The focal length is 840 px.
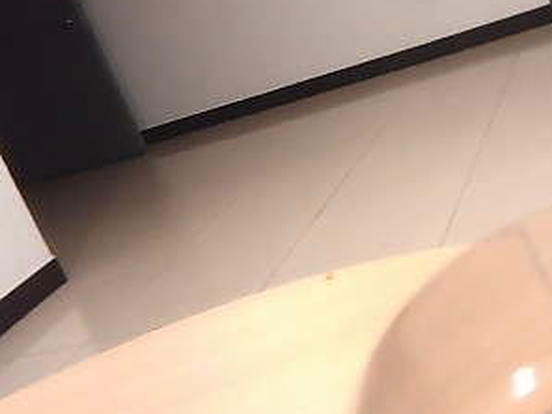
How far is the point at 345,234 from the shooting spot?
3098 millimetres

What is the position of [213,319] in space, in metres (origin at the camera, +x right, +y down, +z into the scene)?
(-0.040, 0.074, 0.583)

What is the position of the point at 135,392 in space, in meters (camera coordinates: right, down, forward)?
(-0.080, 0.107, 0.526)

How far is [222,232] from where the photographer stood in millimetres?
3758

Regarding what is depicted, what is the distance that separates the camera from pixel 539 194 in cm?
269.6

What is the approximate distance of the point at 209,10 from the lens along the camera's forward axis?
188.58 inches

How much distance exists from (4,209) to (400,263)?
3.415 meters

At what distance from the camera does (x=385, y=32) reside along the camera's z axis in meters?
4.563

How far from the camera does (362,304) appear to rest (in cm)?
50.8

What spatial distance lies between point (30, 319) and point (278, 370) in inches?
134.29

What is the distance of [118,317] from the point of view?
10.831ft

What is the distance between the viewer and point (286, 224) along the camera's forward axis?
350.8cm

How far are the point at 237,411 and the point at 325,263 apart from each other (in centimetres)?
248.9

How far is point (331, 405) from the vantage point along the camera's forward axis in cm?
41.8

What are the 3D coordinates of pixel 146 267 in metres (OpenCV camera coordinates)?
(-0.537, 0.249, 3.741)

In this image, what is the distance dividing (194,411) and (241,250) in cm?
297.1
